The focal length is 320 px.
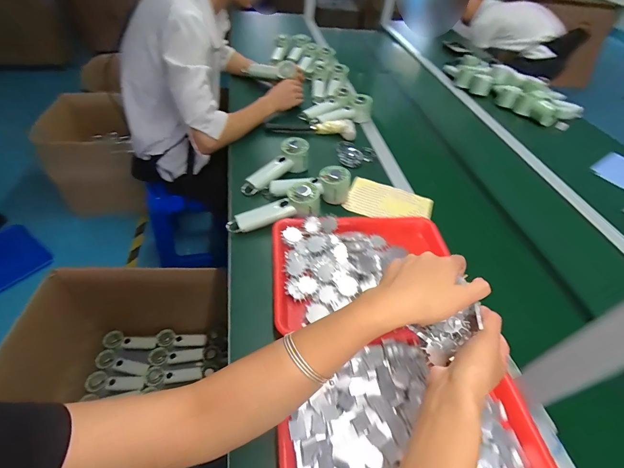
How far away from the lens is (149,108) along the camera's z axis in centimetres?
88.9

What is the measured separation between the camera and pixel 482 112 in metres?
1.224

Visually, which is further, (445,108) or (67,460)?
(445,108)

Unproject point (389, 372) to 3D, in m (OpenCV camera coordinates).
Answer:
(0.111, 0.200, 0.454)

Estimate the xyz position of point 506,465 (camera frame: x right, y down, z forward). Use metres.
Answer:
(0.241, 0.287, 0.392)

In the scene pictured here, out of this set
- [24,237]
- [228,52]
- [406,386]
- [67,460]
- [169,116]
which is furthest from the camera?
[24,237]

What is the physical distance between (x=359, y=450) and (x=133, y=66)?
900 millimetres

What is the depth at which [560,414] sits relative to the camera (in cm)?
59.5

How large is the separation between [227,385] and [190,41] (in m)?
0.731

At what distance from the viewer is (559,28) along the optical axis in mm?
1755

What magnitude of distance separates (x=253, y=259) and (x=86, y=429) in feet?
1.380

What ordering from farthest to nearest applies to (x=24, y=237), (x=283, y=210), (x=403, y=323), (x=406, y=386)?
1. (x=24, y=237)
2. (x=283, y=210)
3. (x=406, y=386)
4. (x=403, y=323)

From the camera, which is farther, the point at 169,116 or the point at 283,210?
the point at 169,116

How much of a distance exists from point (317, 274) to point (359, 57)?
146.6 cm

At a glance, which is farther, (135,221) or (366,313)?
(135,221)

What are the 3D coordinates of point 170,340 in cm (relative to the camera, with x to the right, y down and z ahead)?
(-50.1, 37.6, 111.9)

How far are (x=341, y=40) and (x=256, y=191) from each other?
1.205m

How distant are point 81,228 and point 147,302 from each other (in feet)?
2.496

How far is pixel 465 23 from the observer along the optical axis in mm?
1768

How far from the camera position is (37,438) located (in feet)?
0.785

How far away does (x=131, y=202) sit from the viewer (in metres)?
1.357

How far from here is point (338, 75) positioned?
41.26 inches

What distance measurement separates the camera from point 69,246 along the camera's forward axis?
5.238ft
